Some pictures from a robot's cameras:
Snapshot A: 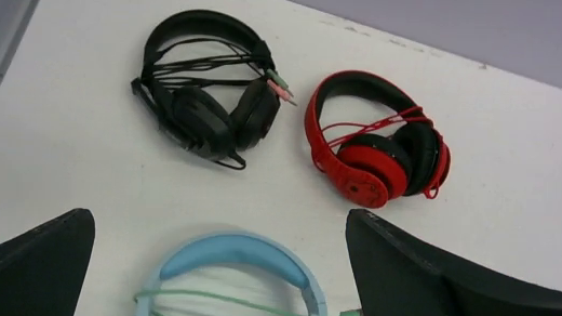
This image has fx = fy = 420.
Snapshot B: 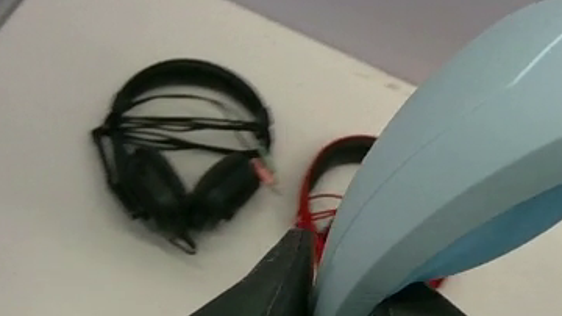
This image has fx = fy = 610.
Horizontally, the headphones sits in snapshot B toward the left.
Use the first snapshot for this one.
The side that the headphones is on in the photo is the right.
